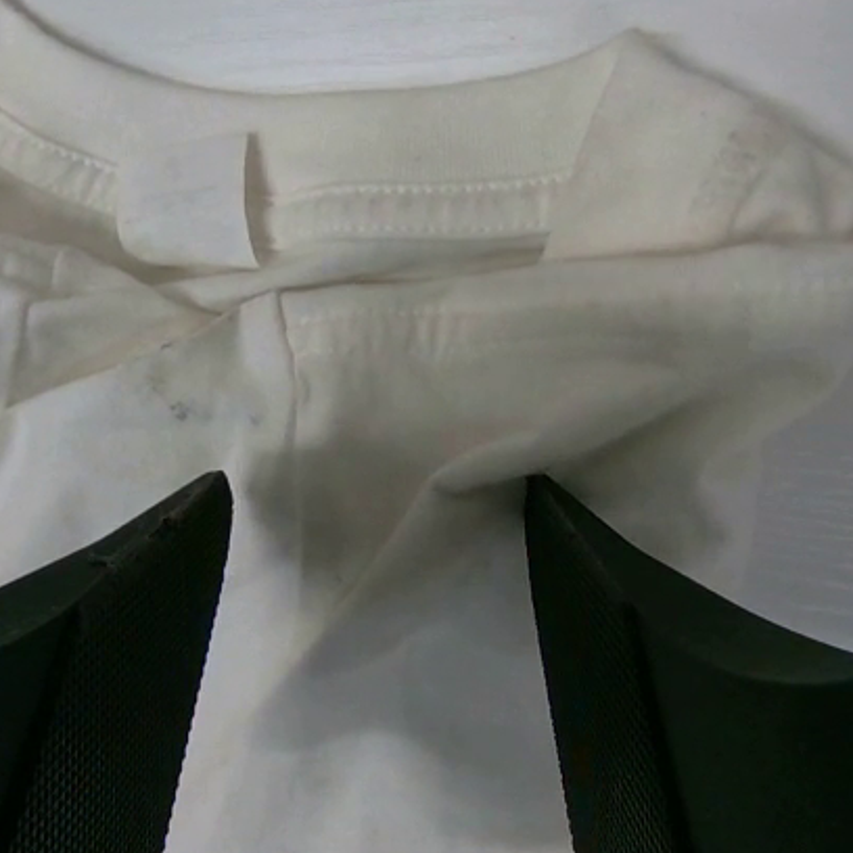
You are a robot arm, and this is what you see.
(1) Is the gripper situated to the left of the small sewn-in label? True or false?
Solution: False
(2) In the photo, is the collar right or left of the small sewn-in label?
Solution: Right
